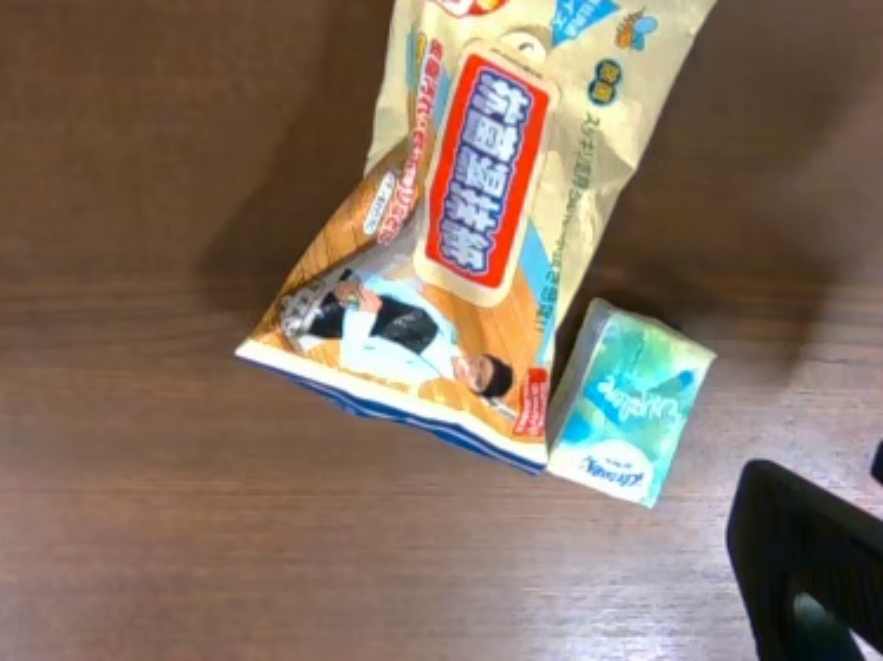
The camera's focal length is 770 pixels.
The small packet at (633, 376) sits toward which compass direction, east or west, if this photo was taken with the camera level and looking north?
east
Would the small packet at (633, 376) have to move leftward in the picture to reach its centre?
yes
